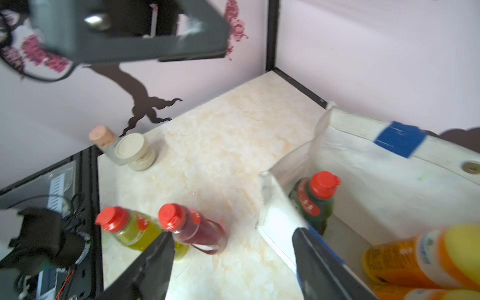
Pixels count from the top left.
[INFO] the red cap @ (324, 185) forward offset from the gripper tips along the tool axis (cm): 10.1
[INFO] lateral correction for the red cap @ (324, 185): right
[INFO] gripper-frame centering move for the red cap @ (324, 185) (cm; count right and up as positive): (11.0, -4.5)
